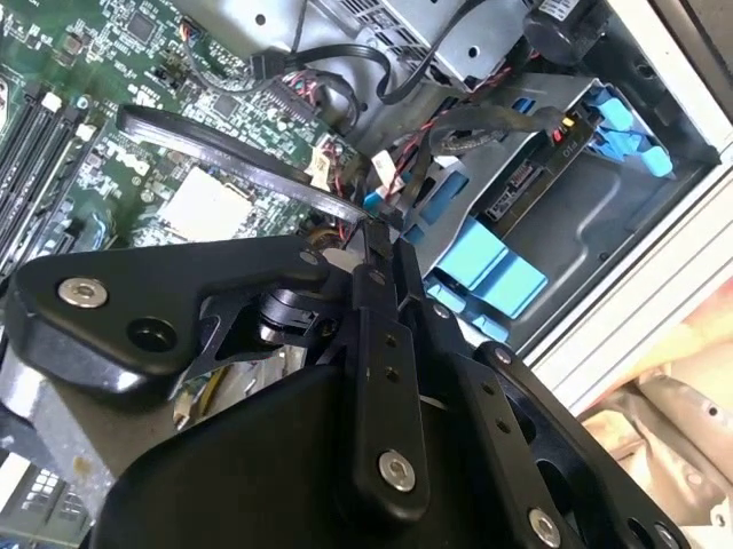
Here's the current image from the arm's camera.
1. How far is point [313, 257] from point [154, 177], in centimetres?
22.1
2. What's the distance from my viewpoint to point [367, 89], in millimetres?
300
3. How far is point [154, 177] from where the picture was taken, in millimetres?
288
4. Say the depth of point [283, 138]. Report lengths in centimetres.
29.4
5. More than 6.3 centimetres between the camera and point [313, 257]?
yes
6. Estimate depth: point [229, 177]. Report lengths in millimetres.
297
